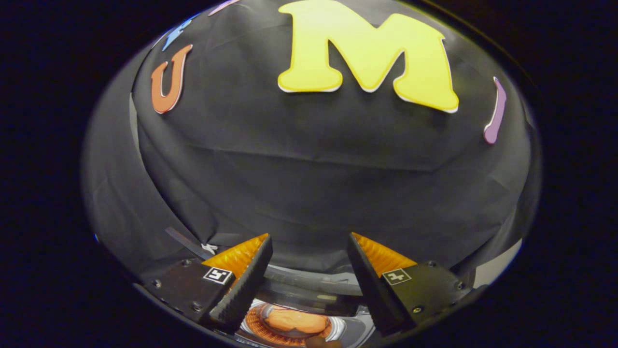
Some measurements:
the spot at (333, 226) camera range (cm)	47.6
distance from the spot at (365, 243) to the spot at (276, 101) (cm)	34.8
the spot at (276, 101) depth from viewpoint (cm)	30.8
distance from the spot at (244, 92) to the spot at (291, 173) (cm)	27.8
the spot at (365, 243) camera depth (cm)	12.7
farther from lens, the spot at (287, 178) or the spot at (244, 92)	spot at (287, 178)
sensor-to-spot at (242, 118) distance (cm)	34.0
